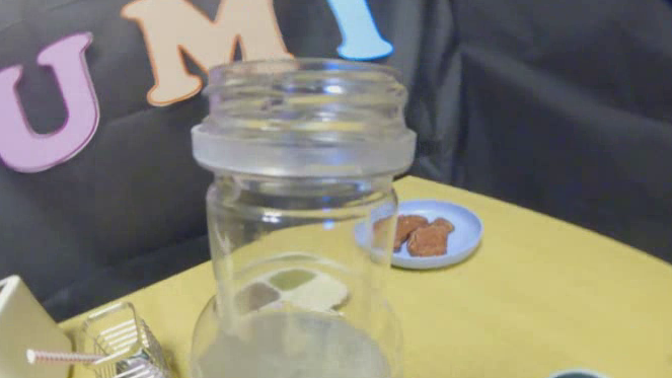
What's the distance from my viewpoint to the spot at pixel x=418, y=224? That's 51.6 centimetres.
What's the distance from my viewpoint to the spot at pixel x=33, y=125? That's 42.8 centimetres.
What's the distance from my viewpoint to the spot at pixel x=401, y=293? That's 37.9 centimetres.
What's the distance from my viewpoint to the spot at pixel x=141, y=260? That's 57.8 centimetres.
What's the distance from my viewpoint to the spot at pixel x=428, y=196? That's 68.3 centimetres.
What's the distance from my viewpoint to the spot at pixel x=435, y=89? That's 87.5 centimetres.
